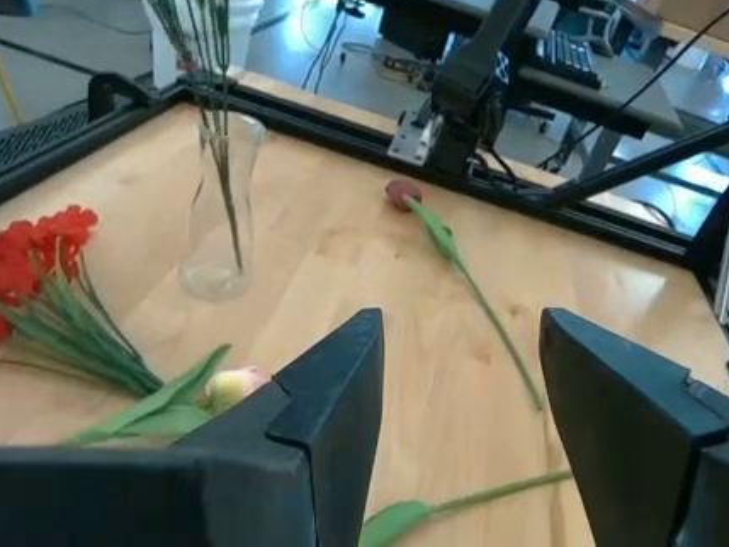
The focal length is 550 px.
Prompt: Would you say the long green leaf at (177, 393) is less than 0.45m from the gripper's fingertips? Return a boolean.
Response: true

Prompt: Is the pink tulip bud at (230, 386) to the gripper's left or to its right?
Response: left

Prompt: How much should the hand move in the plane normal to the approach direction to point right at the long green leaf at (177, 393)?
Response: 0.153m to the left, then 0.143m down

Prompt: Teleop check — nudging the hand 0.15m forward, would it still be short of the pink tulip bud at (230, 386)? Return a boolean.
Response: true

